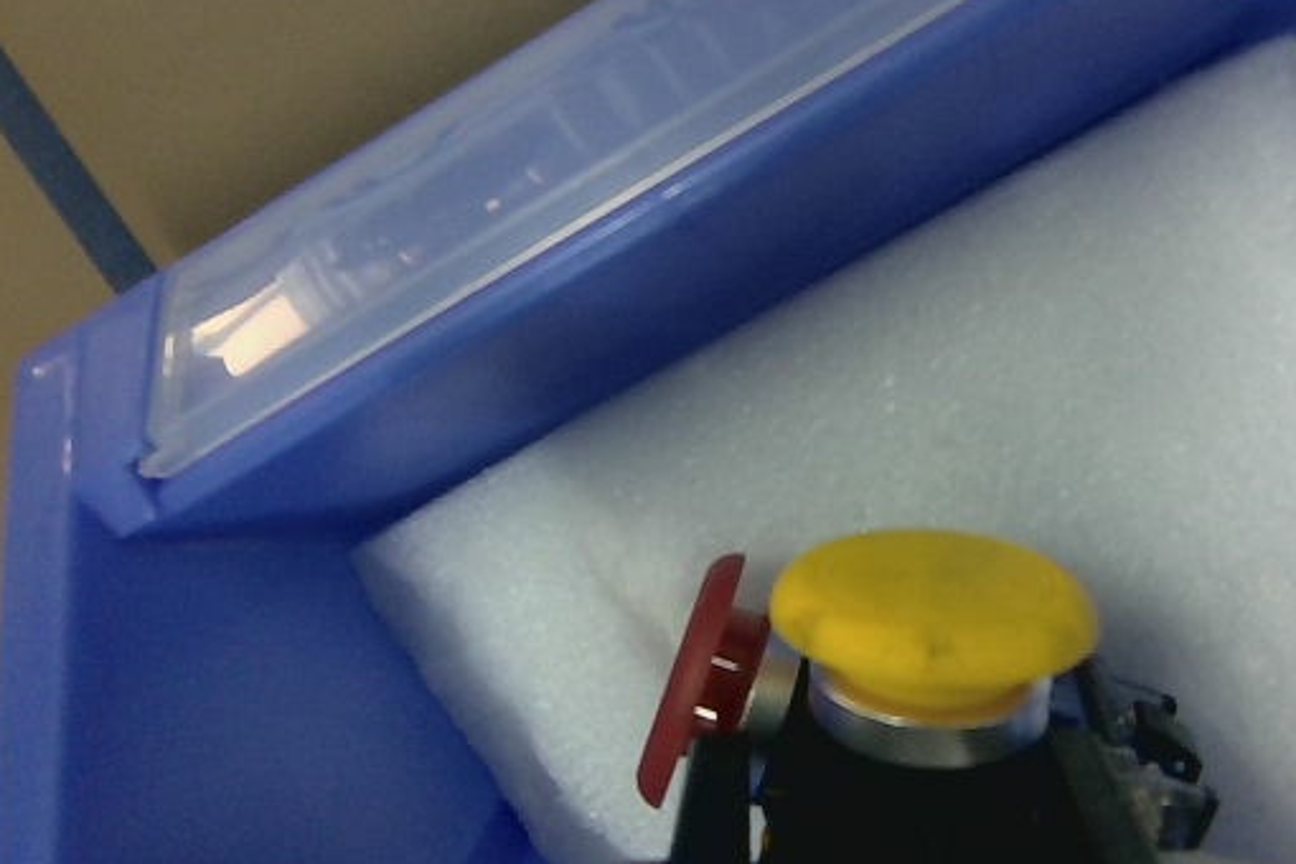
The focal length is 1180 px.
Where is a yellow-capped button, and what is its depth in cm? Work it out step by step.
Position in the image: (931, 626)
Endpoints: (776, 626), (1096, 626)
Size in the image = 1096 - 776 = 320 px
Real size ≈ 4.0 cm
Distance = focal length × real size / size in the image = 1180 × 4.0 / 320 = 14.8 cm
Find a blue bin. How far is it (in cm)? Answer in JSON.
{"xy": [237, 786], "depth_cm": 15.4}
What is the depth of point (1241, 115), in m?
0.17
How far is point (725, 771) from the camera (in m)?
0.14
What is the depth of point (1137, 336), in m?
0.18
